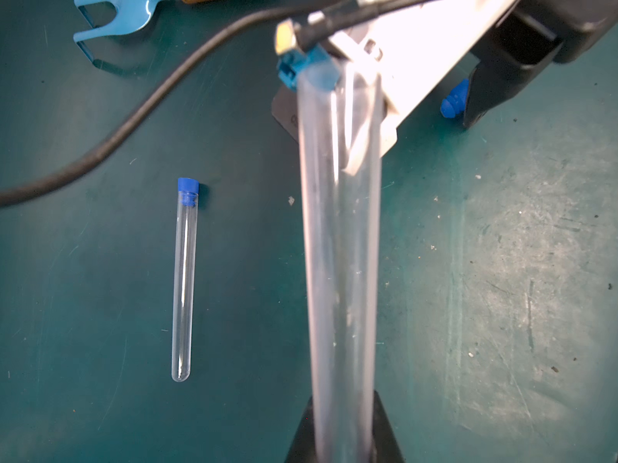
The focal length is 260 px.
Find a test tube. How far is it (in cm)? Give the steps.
Position in the image: (186, 184)
Edges: (180, 381), (188, 178)
Span in the image = sqrt((188 - 180)^2 + (381 - 178)^2) = 203 px
Real span ≈ 16.1 cm
Distance from the camera = focal length * real span / span in the image = 260 * 16.1 / 203 = 20.6 cm
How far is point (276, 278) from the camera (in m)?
0.208
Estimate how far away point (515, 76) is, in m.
0.107
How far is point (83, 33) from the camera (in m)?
0.237
